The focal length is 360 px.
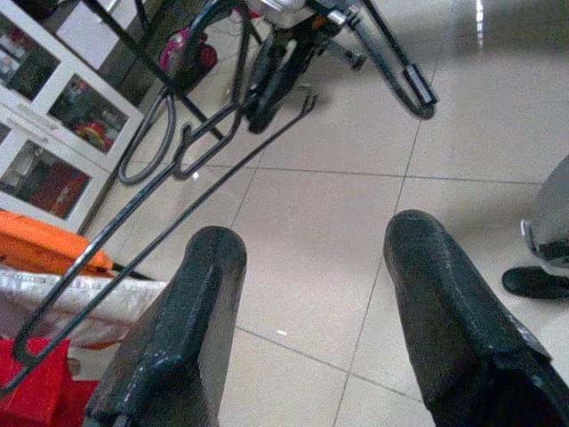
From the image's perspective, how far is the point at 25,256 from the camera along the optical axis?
0.65m

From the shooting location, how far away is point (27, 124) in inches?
54.70

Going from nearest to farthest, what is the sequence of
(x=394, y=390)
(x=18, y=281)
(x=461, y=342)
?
(x=461, y=342), (x=18, y=281), (x=394, y=390)

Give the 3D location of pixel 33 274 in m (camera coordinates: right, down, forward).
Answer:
(-0.424, 0.096, 0.604)

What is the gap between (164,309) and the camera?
0.220ft

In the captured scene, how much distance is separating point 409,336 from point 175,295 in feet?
0.19

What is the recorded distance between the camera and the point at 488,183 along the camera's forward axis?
91.5cm

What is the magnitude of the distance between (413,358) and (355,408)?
2.825ft

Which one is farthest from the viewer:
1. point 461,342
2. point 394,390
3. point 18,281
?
point 394,390

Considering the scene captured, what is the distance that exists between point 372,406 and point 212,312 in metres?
0.88

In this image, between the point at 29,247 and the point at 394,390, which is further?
the point at 394,390

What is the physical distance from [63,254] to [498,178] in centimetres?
99.6

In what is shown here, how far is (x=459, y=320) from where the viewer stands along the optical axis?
0.212 feet

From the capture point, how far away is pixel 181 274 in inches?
3.10

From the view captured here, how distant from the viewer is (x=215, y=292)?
0.07 metres

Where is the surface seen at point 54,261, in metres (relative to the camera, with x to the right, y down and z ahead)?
(-0.430, 0.082, 0.670)

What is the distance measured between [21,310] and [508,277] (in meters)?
0.96

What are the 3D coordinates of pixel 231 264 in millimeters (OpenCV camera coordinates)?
(-12, 11, 83)

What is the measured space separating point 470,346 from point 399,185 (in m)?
1.02

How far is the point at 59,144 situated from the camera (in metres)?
1.49

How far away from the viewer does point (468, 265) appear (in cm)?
7.4

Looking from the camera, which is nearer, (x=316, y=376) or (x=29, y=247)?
(x=29, y=247)
